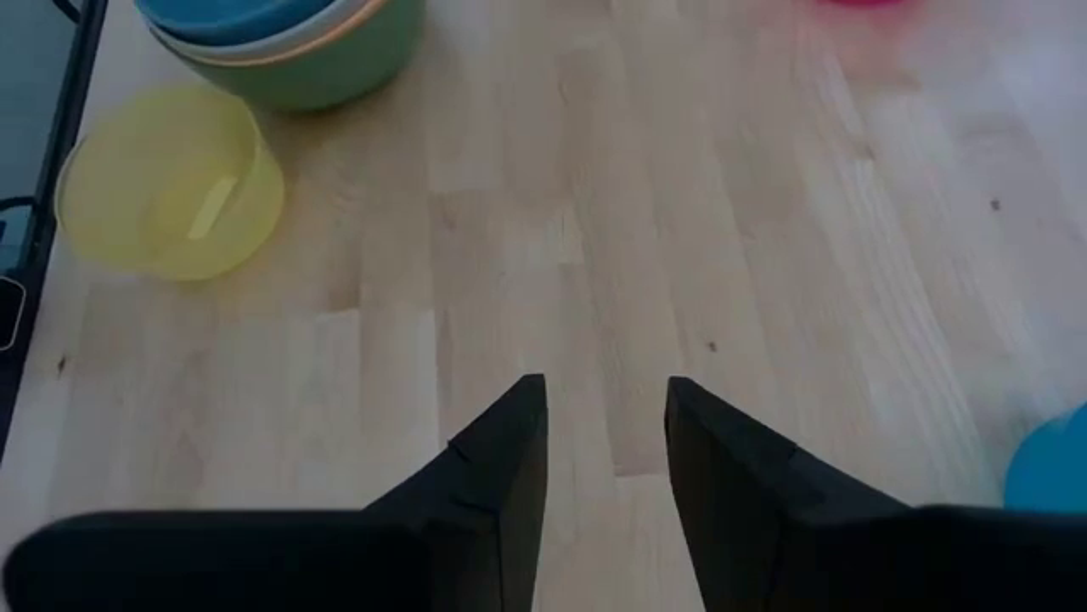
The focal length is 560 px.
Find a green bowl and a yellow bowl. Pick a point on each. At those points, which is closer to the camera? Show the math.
Green bowl: at (308, 82), depth ≈ 31.2 cm
Yellow bowl: at (172, 177), depth ≈ 34.5 cm
Depths: 31.2 < 34.5
Answer: green bowl
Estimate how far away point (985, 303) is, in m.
0.283
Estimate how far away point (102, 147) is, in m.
0.323
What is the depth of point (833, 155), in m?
0.321
